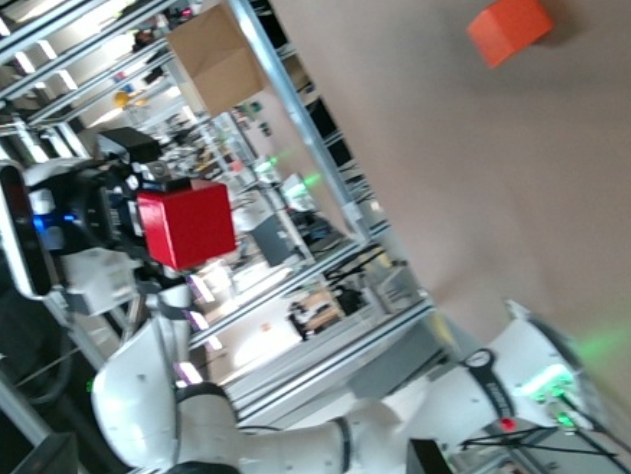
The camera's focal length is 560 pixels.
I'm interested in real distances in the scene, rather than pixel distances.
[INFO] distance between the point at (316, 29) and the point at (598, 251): 796 mm
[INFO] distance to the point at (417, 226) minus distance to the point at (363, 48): 356 mm
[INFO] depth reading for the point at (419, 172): 1132 mm
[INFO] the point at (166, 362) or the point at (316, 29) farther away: the point at (316, 29)
